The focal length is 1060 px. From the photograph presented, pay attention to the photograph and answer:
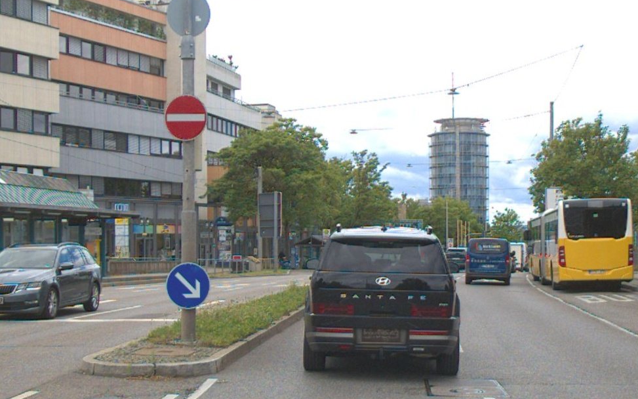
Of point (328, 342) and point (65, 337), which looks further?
point (65, 337)

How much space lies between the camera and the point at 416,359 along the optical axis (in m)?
11.9

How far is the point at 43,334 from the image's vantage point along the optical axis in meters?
17.8

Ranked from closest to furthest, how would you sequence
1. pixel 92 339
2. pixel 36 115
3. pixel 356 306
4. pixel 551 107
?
pixel 356 306, pixel 92 339, pixel 551 107, pixel 36 115

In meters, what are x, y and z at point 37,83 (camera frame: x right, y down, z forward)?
(-20.22, -7.89, 77.36)

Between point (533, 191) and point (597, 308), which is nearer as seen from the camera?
point (597, 308)

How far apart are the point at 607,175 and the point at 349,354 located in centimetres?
4413

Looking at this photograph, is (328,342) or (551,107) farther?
(551,107)

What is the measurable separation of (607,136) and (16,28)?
4281 cm

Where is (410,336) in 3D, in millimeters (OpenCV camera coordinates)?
(984, 1408, 11389)

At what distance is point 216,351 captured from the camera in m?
13.8

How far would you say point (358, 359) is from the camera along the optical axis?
12.5 metres

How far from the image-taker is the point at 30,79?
3045 inches

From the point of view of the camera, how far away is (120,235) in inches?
3088

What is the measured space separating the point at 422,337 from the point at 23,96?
68636 millimetres

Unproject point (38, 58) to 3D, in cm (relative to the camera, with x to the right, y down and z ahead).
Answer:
(-2029, -970, 7789)

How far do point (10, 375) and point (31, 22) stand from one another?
68706 millimetres

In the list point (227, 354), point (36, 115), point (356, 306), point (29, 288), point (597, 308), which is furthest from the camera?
point (36, 115)

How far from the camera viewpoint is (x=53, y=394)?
10.8 meters

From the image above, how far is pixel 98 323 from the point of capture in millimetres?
19565

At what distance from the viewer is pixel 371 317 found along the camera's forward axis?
11.6 meters

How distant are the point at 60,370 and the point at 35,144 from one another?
6683cm

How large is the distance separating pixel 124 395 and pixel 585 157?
154 feet
